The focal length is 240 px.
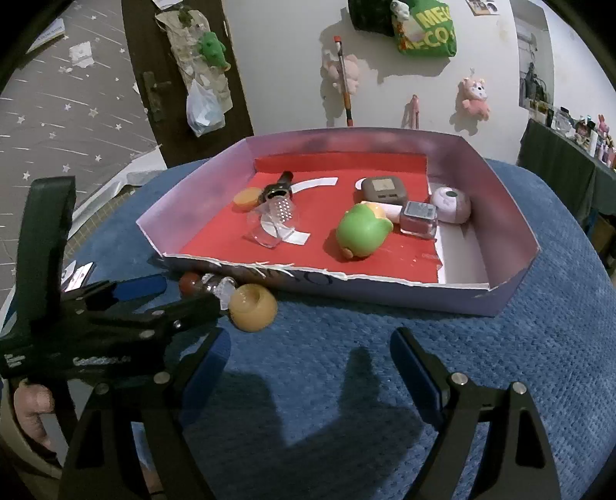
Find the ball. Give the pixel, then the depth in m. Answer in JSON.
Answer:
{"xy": [191, 283], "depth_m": 0.179}

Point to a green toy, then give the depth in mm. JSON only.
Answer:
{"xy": [364, 231], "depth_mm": 176}

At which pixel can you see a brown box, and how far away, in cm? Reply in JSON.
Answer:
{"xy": [385, 189], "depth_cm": 23.2}

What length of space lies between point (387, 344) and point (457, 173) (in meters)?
0.246

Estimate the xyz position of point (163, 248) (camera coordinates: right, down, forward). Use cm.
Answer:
(-15.3, -1.9, 21.5)

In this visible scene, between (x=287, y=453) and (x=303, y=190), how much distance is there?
281mm

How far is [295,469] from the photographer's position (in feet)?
0.311

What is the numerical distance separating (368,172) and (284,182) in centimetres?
11.3

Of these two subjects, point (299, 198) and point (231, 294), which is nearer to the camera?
point (231, 294)

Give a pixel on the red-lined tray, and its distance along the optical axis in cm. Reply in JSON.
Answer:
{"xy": [385, 283], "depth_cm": 12.9}

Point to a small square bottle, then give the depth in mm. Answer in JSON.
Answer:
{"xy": [418, 219], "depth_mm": 187}

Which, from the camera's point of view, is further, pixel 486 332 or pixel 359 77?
pixel 359 77

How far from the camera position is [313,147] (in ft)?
0.989

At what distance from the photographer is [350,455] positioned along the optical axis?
0.317ft

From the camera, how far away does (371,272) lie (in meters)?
0.182

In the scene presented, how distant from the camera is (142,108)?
574mm

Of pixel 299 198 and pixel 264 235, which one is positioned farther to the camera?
pixel 299 198

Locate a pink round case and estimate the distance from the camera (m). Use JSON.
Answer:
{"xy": [451, 204], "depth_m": 0.194}

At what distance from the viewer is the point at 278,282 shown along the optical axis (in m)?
0.165

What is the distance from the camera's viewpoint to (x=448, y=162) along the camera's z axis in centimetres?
25.1

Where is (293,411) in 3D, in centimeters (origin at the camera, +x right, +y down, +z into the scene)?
(-0.9, 8.5, 12.0)

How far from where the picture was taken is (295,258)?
208 millimetres

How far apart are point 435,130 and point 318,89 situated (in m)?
0.728
